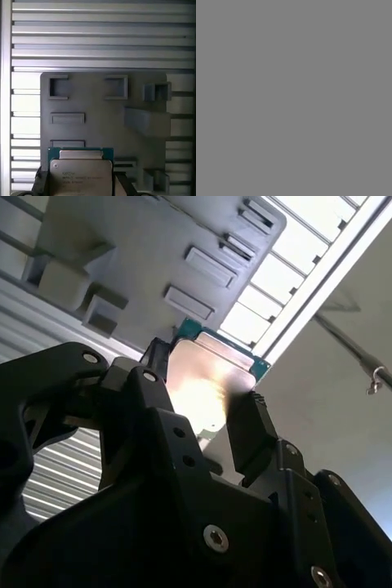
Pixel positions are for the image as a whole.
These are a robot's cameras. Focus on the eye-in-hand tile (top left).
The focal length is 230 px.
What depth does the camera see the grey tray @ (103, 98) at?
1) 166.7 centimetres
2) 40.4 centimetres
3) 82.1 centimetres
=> 2)
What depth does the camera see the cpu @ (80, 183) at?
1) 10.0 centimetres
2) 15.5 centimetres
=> 2)
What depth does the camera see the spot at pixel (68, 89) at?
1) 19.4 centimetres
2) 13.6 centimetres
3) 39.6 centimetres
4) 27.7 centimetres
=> 3)
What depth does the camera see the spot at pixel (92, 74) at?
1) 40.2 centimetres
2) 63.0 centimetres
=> 1)
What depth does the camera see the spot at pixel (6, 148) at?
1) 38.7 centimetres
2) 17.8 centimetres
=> 1)
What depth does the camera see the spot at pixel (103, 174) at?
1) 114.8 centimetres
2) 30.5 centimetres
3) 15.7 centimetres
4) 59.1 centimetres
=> 3)
